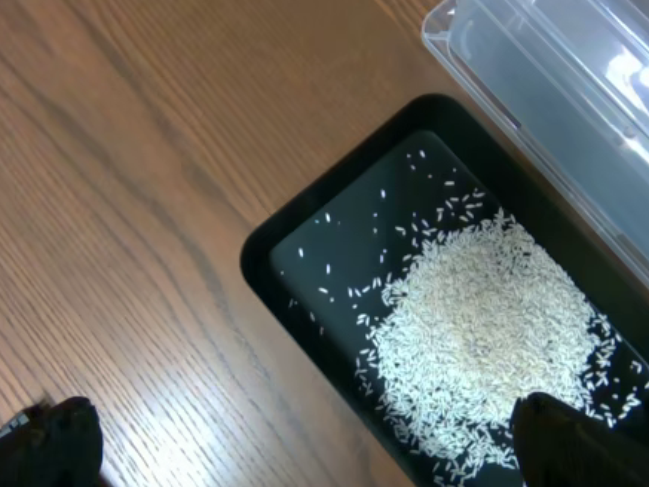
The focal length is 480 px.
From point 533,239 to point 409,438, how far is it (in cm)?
16.7

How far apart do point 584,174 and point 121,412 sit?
0.368 m

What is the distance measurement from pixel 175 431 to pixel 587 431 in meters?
0.309

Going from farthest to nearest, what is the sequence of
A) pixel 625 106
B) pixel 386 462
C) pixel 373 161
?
pixel 373 161 → pixel 386 462 → pixel 625 106

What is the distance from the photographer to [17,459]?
0.220 feet

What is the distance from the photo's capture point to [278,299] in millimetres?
345

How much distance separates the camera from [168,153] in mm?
362

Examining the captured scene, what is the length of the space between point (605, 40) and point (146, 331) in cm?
40.7

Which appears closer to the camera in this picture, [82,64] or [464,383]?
[464,383]

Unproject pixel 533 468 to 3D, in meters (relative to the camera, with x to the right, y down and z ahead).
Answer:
(0.039, 0.042, 0.091)

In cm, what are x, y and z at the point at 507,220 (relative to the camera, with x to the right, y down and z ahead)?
(13.2, -1.7, 35.5)

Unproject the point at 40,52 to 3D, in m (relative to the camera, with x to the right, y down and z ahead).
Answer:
(-0.226, -0.152, 0.373)

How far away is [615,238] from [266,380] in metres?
0.269

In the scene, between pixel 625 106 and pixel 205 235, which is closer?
pixel 625 106

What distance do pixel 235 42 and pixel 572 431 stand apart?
370 mm

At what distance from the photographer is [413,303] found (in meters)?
0.345

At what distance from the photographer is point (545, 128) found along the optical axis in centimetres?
35.0

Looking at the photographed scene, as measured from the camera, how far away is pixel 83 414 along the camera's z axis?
87 millimetres

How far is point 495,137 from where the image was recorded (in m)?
0.366

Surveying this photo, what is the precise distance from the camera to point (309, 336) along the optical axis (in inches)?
13.42

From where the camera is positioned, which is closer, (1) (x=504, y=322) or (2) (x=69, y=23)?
(1) (x=504, y=322)

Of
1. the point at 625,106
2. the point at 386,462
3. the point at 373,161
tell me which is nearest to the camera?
the point at 625,106

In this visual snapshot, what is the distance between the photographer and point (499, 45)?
0.331 metres
